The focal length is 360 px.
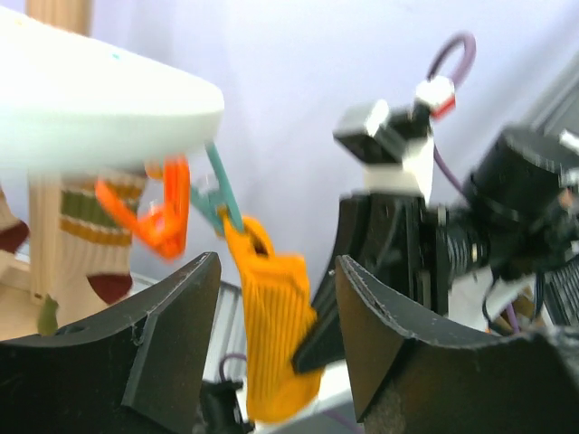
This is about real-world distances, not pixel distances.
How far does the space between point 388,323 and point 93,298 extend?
15.77 inches

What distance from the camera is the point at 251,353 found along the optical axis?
21.3 cm

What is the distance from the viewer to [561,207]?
259mm

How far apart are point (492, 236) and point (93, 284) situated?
0.389m

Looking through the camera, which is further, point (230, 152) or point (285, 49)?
point (230, 152)

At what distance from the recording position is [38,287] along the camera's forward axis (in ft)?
1.635

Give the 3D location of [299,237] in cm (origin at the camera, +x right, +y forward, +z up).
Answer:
(2.2, 62.7, -2.9)

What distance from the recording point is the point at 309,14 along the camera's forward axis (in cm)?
42.7

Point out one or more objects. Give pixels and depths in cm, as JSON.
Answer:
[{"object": "teal clip", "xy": [217, 194], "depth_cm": 19.7}]

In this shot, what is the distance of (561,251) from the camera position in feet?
0.906

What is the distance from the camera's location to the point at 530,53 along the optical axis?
0.441 m

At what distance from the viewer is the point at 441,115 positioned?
0.726ft

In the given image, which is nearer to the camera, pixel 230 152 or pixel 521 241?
pixel 521 241

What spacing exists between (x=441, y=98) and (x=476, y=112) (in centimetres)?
32.1

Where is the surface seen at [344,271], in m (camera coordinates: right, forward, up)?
(0.020, 0.128, -0.018)

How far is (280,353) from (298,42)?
15.11 inches

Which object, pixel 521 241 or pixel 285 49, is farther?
pixel 285 49

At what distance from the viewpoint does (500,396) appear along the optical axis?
1.56 inches
